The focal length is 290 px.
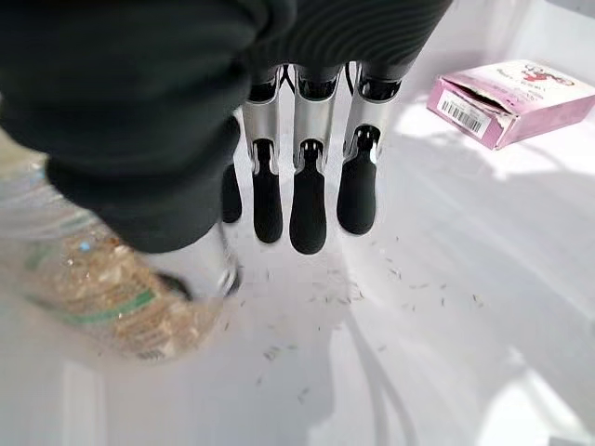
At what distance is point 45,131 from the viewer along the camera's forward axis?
0.109 feet

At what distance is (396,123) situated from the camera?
21.9 centimetres

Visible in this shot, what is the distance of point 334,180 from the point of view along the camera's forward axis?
0.610 feet

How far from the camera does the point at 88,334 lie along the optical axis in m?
0.133

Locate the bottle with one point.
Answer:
(102, 288)

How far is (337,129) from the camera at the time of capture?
0.221 meters

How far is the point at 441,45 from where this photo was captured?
8.06 inches
